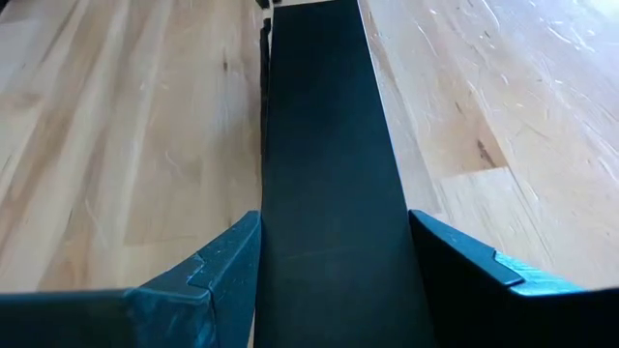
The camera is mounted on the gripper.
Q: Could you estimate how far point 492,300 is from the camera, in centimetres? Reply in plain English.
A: The distance from the camera to point 492,300 is 6.2 centimetres.
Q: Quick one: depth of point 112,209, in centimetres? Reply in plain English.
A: The z-distance from the camera to point 112,209 is 18.4 centimetres.
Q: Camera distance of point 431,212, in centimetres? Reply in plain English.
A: The camera is separated from point 431,212 by 16.1 centimetres.
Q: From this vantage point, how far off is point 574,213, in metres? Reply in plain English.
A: In this image, the depth of point 574,213 is roughly 0.152 metres.
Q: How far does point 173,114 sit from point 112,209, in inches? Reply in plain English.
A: The straight-line distance between point 112,209 and point 173,114 is 2.9 inches.
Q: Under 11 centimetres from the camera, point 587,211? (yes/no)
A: no
